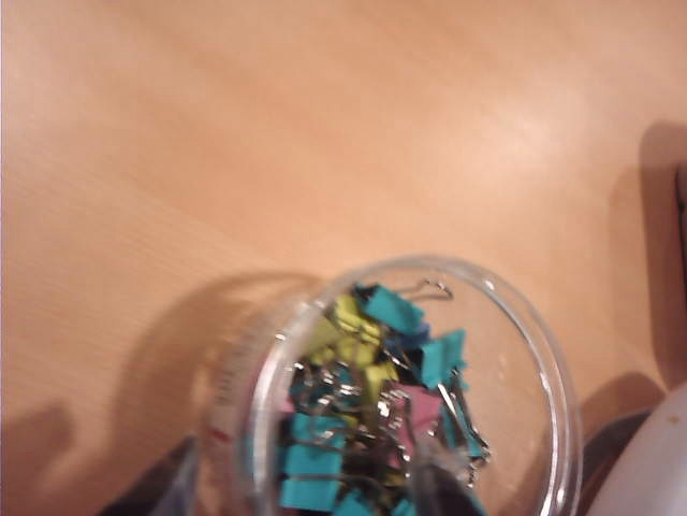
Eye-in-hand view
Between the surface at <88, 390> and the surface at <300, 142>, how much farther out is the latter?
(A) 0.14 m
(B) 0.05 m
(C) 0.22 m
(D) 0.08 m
(B)
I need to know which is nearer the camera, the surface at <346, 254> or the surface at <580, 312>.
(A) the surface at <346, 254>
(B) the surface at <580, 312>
(A)
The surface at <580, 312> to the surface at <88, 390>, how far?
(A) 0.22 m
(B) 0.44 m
(A)
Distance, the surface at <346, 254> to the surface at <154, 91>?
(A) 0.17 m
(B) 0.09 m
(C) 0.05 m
(B)
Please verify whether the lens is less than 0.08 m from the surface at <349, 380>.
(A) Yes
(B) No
(B)
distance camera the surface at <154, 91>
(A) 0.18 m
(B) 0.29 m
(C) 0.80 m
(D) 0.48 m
(A)
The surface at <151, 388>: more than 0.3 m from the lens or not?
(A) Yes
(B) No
(B)
